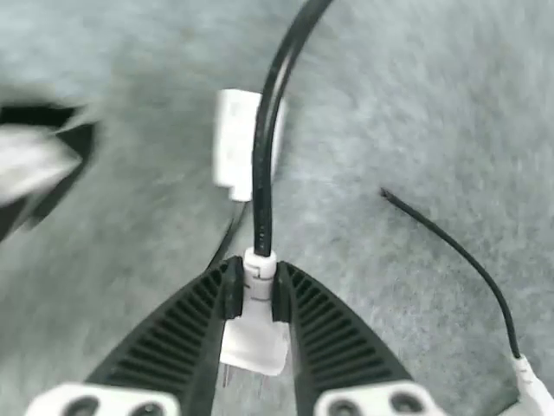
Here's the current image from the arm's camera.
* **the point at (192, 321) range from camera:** 9.8 cm
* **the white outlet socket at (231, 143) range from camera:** 19.8 cm
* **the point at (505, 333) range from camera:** 23.5 cm
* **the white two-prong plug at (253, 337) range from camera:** 12.7 cm
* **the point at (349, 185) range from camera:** 22.2 cm
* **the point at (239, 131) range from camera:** 19.6 cm
